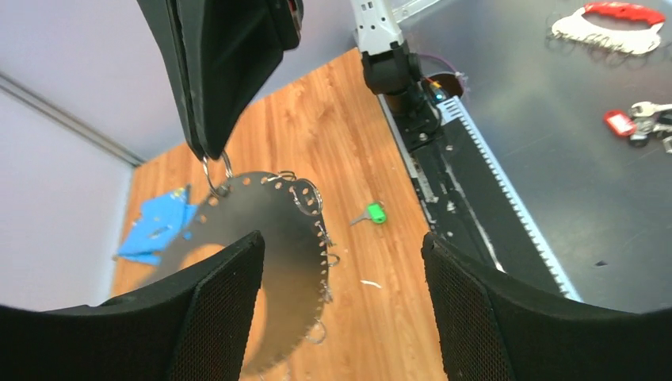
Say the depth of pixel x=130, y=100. 85.5 centimeters
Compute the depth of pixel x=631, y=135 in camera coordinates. 45.5 centimeters
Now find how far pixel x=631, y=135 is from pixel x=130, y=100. 101.9 centimeters
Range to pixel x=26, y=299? 64.0 centimeters
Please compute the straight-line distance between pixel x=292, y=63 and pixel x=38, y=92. 59.7 centimeters
